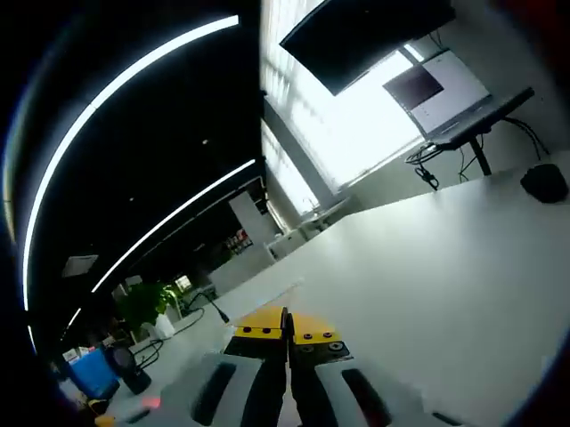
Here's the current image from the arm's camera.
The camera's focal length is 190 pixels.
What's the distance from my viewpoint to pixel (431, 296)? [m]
0.159m

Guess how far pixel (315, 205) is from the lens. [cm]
301.9cm

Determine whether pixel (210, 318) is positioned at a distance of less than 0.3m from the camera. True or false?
false

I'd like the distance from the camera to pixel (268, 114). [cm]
256.3cm

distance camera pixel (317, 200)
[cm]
276.8cm

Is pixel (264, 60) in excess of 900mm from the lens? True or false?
true

